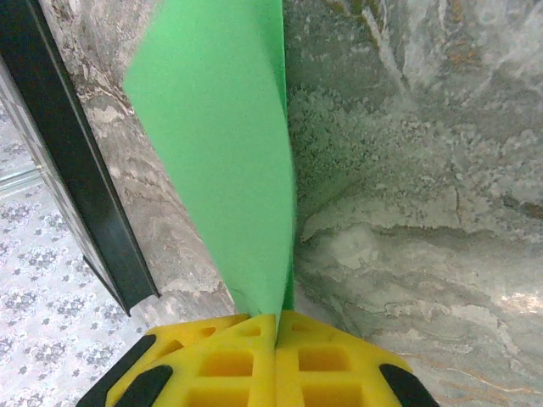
From the viewpoint, pixel (159, 221) is farther than pixel (478, 300) by approximately 0.19 m.
For pixel (184, 97) versus pixel (486, 86), the deeper object is pixel (184, 97).
Looking through the camera, pixel (453, 128) is about 0.08 m away.
As the crow flies, pixel (173, 361) to pixel (159, 221) is 0.24 m.
Between pixel (472, 236) and pixel (173, 361), the more distant from the lens is pixel (472, 236).
The straight-line distance between pixel (184, 97) and pixel (486, 86) is 0.12 m.
